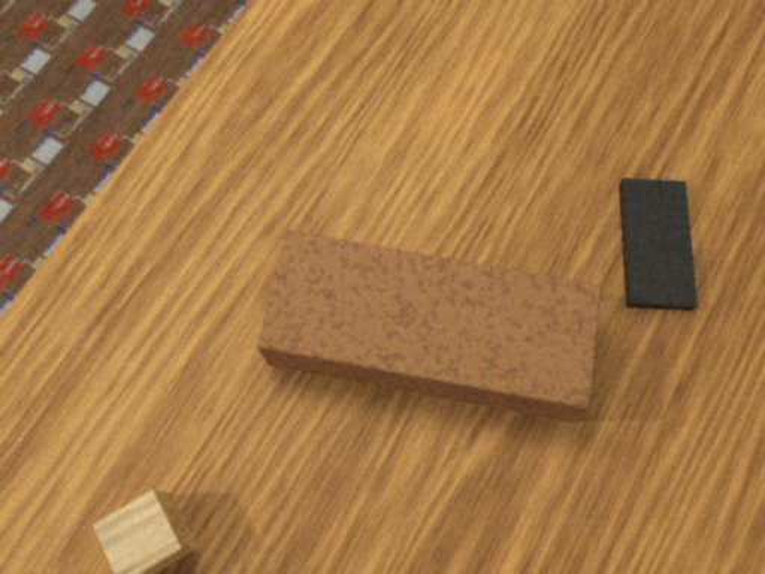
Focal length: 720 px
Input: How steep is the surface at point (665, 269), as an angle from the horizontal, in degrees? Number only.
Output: 0
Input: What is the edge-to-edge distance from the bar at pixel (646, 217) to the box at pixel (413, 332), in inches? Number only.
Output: 1.0
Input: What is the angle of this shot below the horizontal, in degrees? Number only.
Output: 71
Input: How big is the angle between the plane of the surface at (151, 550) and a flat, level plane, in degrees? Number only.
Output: 0
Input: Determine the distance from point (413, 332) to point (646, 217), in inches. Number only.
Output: 6.0
